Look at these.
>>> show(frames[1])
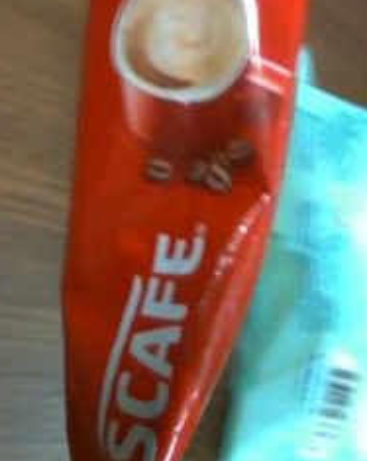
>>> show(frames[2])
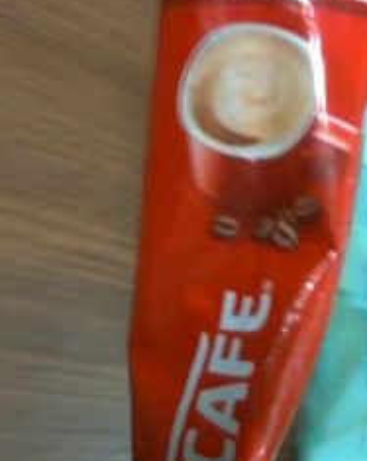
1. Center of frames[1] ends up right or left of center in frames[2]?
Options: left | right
right
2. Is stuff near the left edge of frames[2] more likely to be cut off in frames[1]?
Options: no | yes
yes
